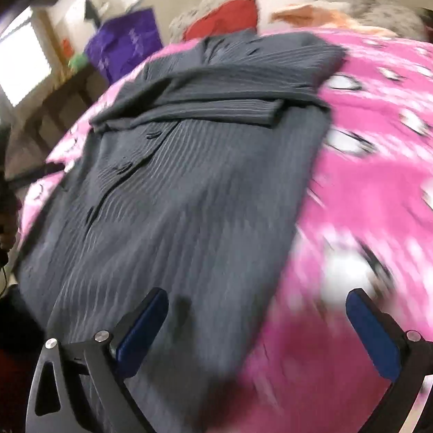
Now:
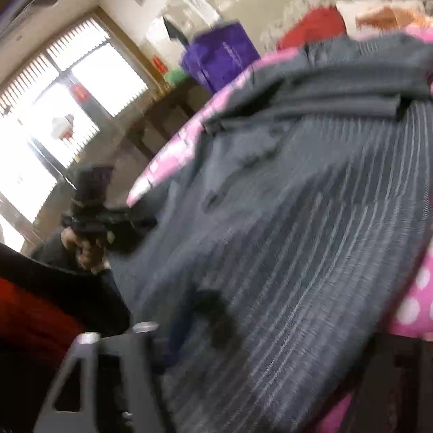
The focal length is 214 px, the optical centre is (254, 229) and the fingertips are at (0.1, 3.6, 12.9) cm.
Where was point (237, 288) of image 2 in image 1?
[118, 312]
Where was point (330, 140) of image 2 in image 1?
[201, 149]
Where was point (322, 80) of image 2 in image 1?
[209, 81]
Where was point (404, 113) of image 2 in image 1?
[281, 119]
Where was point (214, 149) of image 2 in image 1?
[100, 150]
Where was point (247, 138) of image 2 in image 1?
[127, 141]
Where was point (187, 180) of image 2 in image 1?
[74, 183]
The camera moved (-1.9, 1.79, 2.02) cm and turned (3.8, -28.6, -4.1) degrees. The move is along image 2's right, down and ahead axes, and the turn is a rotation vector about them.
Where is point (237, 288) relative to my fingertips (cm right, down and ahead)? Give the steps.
Match in image 1: (118, 312)
Lens distortion: too large to triangulate
Depth ≈ 12.7 cm
Right of the camera = (x - centre x) × depth / focal length = (237 - 254) × 12.7 / 214 = -1.0 cm
Down from the camera = (y - centre y) × depth / focal length = (288 - 229) × 12.7 / 214 = 3.5 cm
From the fingertips = (right, down, depth) - fingertips = (-1.0, 3.5, 12.7) - (0.1, 3.6, 12.9) = (-1.1, -0.1, -0.2) cm
Is that point where the fingertips would close? yes
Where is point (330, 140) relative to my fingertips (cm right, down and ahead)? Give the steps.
Match in image 1: (201, 149)
Lens distortion: too large to triangulate
Depth ≈ 17.8 cm
Right of the camera ≈ 7.1 cm
Down from the camera ≈ -8.4 cm
From the fingertips = (right, down, depth) - fingertips = (7.1, -8.4, 17.8) - (0.1, 3.6, 12.9) = (7.0, -12.0, 4.9) cm
Is that point where the fingertips would close? no
